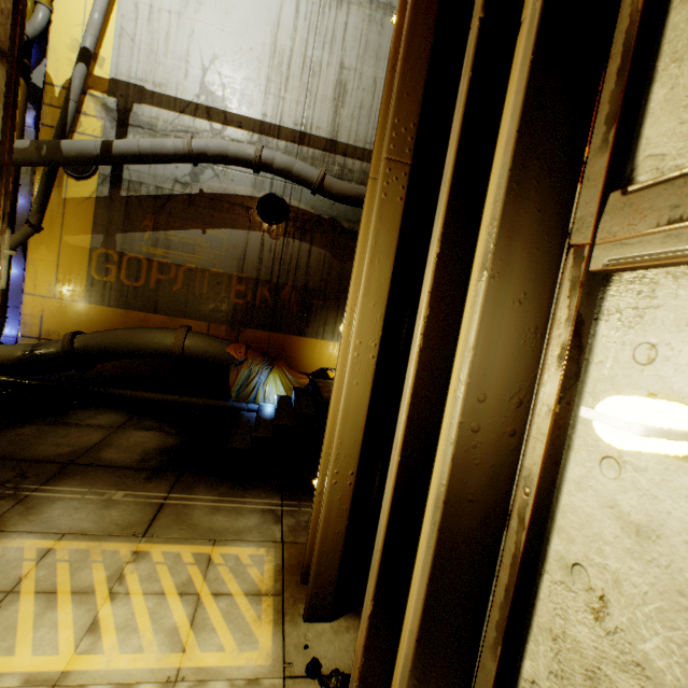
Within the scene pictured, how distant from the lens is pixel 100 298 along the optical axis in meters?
8.76

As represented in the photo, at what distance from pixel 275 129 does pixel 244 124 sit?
771mm

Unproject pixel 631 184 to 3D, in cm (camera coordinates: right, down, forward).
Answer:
(76, -42, 91)

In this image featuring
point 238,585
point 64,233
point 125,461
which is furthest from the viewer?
point 64,233

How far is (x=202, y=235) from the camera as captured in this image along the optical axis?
904 cm

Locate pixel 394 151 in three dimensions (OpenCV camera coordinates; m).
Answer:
(0.40, -1.54, 2.74)

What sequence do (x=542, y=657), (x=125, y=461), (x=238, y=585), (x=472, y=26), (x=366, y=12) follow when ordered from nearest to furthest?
(x=542, y=657), (x=472, y=26), (x=238, y=585), (x=125, y=461), (x=366, y=12)

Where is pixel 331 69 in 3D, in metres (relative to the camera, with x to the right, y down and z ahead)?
(-0.35, -7.33, 9.18)

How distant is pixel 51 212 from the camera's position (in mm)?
8373

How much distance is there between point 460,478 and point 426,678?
723 millimetres

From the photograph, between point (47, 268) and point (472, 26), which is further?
point (47, 268)

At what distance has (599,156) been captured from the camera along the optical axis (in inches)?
37.3

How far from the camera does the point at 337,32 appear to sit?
29.9 feet

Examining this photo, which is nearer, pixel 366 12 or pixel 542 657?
pixel 542 657

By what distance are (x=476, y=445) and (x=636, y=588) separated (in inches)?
18.7

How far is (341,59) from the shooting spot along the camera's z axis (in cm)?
920

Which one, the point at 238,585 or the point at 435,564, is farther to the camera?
the point at 238,585

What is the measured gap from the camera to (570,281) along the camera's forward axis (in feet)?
3.22

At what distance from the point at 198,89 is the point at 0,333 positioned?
7.82 m

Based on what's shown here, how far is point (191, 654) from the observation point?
2608 mm

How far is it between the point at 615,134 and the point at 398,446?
4.24ft

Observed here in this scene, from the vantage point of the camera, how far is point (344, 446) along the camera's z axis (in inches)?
115

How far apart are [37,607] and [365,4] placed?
1321 cm
